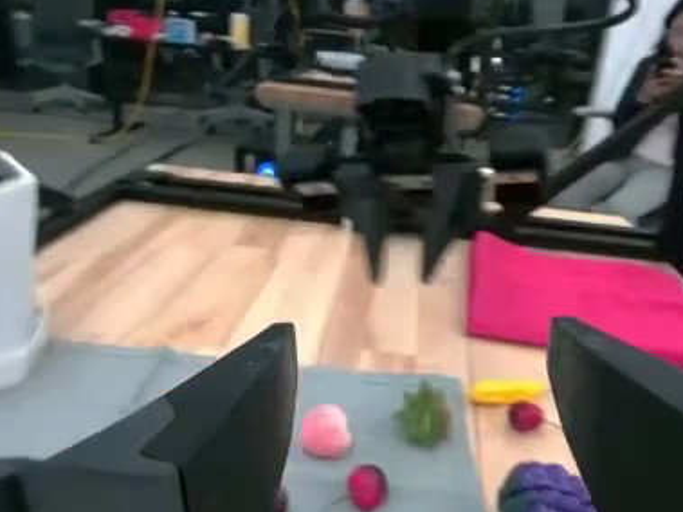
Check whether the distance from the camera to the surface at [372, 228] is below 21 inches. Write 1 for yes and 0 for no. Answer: 1
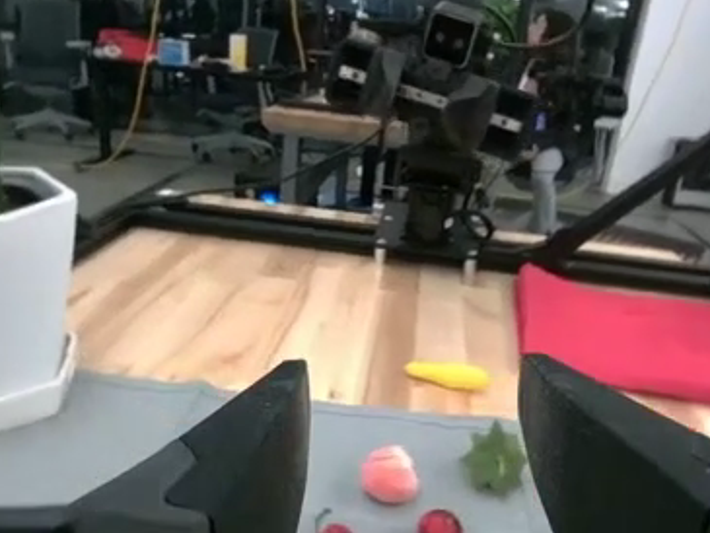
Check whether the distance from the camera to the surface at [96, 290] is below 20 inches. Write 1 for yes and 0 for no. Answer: 0
